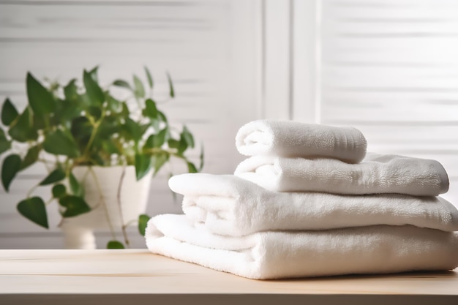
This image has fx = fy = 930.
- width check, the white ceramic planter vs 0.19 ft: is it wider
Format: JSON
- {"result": true}
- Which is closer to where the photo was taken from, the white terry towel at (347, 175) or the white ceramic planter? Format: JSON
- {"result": "white terry towel"}
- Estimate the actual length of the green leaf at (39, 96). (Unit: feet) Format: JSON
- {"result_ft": 0.2}
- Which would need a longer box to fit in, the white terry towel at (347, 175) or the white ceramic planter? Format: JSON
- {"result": "white terry towel"}
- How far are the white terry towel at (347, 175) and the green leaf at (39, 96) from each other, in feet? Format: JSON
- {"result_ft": 1.9}
